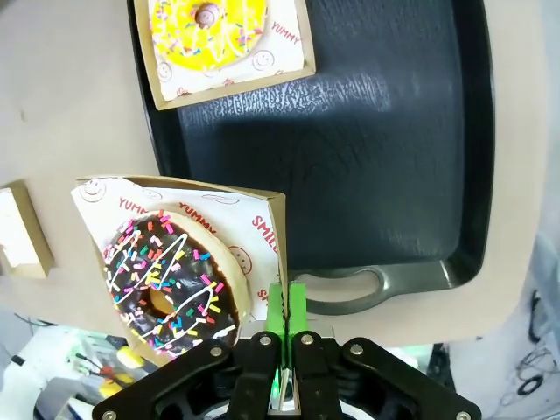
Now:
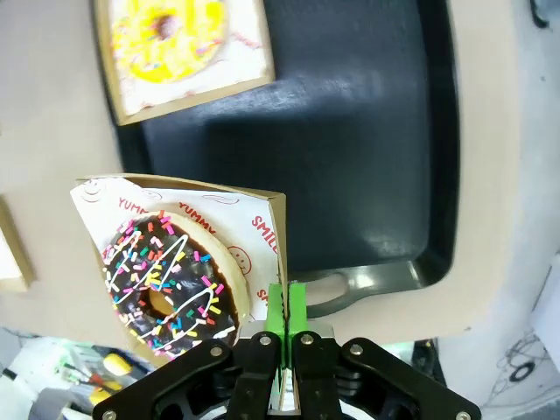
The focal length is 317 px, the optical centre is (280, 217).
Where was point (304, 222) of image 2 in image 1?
[336, 218]
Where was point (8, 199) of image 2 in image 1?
[29, 184]
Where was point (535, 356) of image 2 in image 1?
[545, 370]
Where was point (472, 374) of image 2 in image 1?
[481, 385]
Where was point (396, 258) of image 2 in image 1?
[427, 258]
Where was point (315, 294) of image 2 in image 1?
[342, 291]
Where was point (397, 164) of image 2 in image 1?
[430, 163]
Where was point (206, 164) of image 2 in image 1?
[240, 154]
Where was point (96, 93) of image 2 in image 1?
[129, 79]
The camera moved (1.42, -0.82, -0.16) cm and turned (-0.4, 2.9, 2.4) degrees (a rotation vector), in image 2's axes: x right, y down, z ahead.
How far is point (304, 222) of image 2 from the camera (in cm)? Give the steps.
In image 1: (336, 218)
Lens distortion: small
Corrected for the turn = (336, 218) rotated by (0.4, -2.9, -2.4) degrees = (320, 214)
Parallax in x = 320 − 304 = 16 px
Pixels from centre = 320 − 280 = 40 px
Depth = (focal length × move right − pixels from centre × move ahead) ÷ parallax = (317 × 1.42 − 40 × (-0.16)) ÷ 16 = (450.14 − (-6.4)) ÷ 16 = 456.54 ÷ 16 = 28.5 cm
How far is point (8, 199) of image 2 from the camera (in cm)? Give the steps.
In image 1: (29, 184)
Lens distortion: too large to triangulate
Depth ≈ 32.5 cm
